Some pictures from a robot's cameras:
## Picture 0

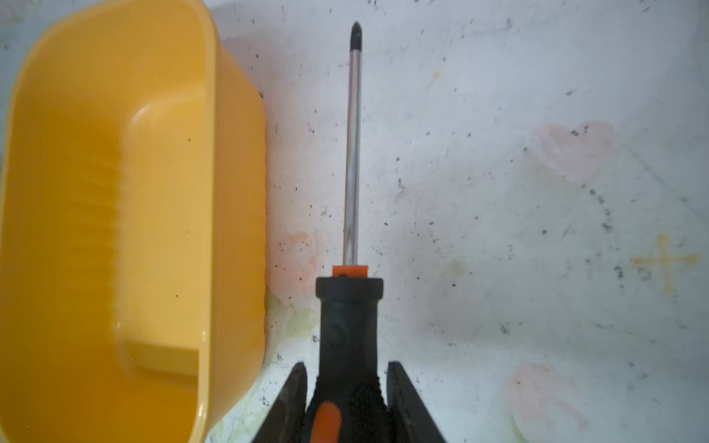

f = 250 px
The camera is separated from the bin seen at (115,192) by 0.202 m.
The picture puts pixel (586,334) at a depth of 0.126 m.
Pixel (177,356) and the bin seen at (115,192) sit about 0.134 m from each other.
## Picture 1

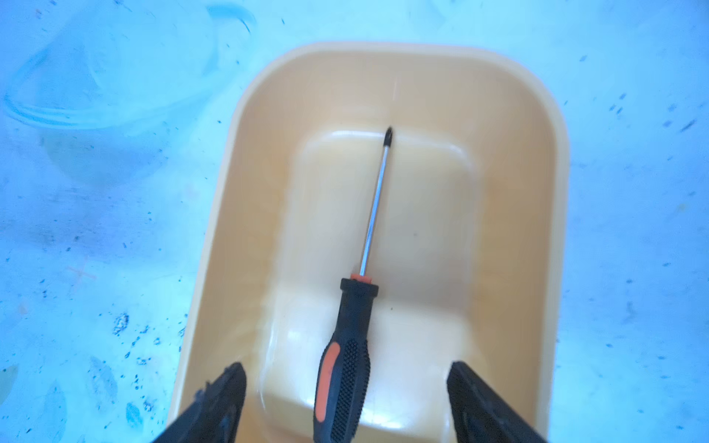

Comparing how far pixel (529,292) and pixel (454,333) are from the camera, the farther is pixel (454,333).
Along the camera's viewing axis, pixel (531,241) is 0.119 m out.
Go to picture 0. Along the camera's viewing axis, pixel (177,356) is 0.188 m out.
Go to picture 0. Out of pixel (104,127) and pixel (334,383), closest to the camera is pixel (334,383).
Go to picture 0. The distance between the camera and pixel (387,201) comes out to 0.156 m.
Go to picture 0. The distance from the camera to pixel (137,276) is 0.202 m.
